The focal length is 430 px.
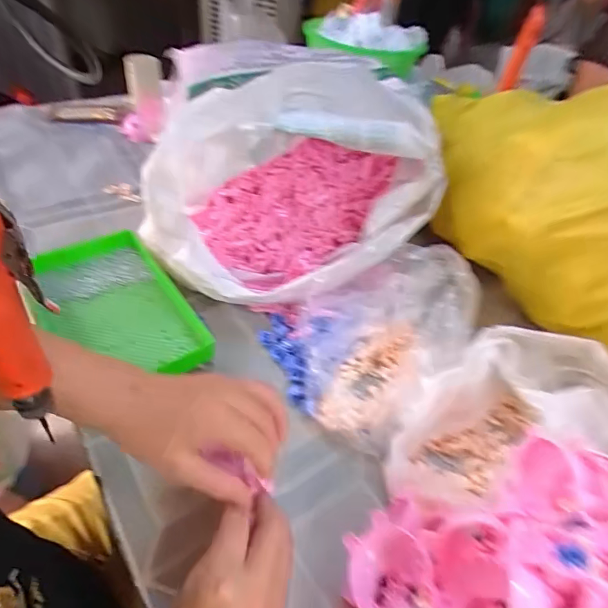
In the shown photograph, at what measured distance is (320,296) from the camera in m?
0.533

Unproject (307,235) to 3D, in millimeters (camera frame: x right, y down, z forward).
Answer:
(5, -103, 642)

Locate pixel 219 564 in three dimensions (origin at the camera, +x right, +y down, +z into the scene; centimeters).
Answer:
(-5.6, 17.4, 28.4)

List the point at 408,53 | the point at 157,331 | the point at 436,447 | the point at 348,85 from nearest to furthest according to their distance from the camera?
the point at 436,447 < the point at 157,331 < the point at 348,85 < the point at 408,53

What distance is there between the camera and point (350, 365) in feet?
1.661

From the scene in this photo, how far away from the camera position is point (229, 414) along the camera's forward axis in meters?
0.314

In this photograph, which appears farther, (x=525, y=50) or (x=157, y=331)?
(x=525, y=50)

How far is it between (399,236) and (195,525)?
405 mm

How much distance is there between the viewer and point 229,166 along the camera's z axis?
1.738 ft

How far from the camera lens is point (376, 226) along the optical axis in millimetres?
587

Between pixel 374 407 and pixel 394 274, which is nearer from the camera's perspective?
pixel 374 407

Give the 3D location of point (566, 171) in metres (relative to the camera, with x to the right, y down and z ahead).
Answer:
(0.278, -0.140, 0.450)

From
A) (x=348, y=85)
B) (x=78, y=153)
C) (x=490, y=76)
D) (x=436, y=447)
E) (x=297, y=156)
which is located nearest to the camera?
(x=436, y=447)

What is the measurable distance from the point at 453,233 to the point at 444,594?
47.6 centimetres

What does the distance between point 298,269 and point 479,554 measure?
1.207 feet

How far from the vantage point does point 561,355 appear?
44.3 centimetres

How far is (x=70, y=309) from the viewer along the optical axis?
0.530 meters

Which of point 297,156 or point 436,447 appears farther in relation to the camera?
point 297,156

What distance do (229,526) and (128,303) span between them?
33.6 cm

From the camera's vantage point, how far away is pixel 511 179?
0.523 m

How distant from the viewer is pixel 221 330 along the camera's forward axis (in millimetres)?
538

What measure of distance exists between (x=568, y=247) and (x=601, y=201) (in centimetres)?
5.4

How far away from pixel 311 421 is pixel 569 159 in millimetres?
390
